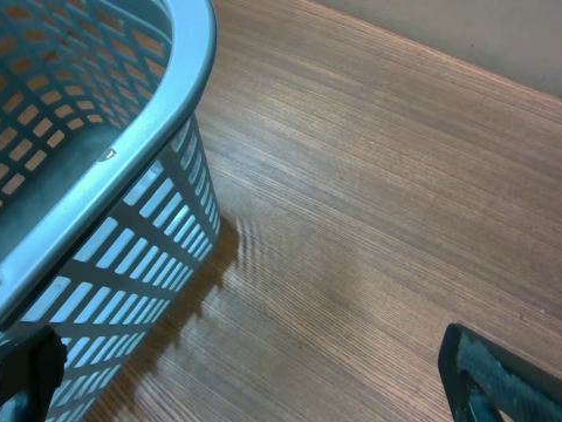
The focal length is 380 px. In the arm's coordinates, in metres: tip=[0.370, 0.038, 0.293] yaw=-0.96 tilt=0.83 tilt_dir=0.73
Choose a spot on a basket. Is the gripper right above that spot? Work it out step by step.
Basket: at (67, 201)
Spot straight below the gripper: (289, 356)
Offset right in the picture: about -0.074 m
Offset up in the picture: about 0.053 m
Picture right, in the arm's axes = (cos(yaw), sin(yaw)) = (cos(-0.96), sin(-0.96)) = (0.574, -0.819)
Picture up, in the arm's axes = (-sin(yaw), cos(yaw)) = (0.819, 0.574)
Move = offset right * picture right + offset up * picture up = -0.074 * (0.574, -0.819) + 0.053 * (0.819, 0.574) = (0.001, 0.091) m
New position = tip + move = (0.370, 0.038) + (0.001, 0.091) = (0.371, 0.129) m
Distance to move = sqrt(0.001^2 + 0.091^2) = 0.091 m
Lined up (within 0.02 m)? 0.091 >= 0.02, so no
